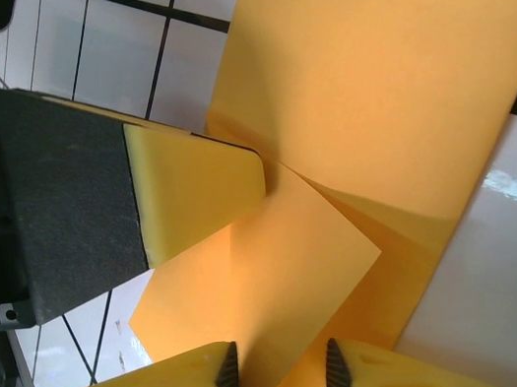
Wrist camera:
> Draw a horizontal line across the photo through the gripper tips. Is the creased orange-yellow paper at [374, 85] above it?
Yep.
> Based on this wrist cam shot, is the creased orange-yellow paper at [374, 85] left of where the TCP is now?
nope
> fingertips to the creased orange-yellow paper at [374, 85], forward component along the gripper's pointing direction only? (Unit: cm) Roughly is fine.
3 cm more.
